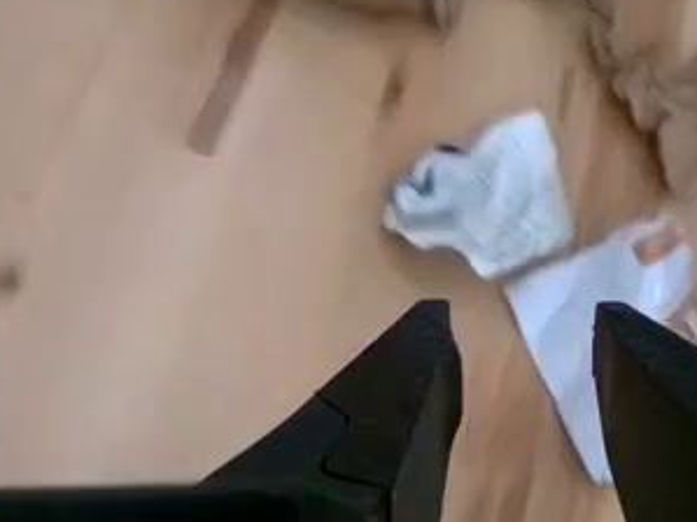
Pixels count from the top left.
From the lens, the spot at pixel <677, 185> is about 301 mm away.
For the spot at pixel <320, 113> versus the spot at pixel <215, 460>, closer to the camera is the spot at pixel <215, 460>.
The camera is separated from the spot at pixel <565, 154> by 296 mm.
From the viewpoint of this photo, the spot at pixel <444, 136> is 284 mm away.
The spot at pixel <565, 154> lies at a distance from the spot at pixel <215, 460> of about 173 mm.
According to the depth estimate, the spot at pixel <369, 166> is 273 mm from the camera.
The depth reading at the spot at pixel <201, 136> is 260 mm.
